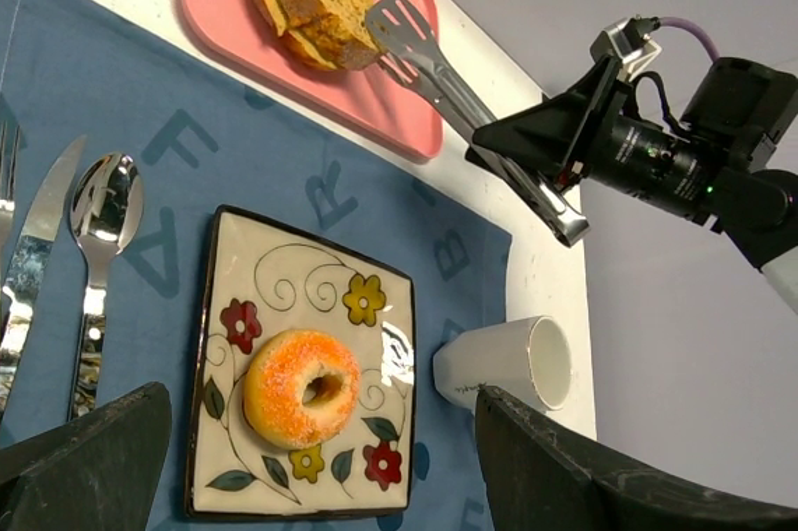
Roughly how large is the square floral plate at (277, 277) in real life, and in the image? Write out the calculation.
Physical span ≈ 21.2 cm
Edges: (295, 515), (316, 237)
Span in pixels = sqrt((316 - 295)^2 + (515 - 237)^2) = 279 px
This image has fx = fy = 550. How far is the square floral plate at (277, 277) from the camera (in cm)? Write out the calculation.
Depth = focal length * physical span / span in pixels = 550 * 21.2 / 279 = 41.8 cm
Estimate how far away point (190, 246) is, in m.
0.379
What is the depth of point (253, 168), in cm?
42.5
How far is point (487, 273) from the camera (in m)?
0.638
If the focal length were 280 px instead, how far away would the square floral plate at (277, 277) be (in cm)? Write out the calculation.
Depth = focal length * physical span / span in pixels = 280 * 21.2 / 279 = 21.3 cm
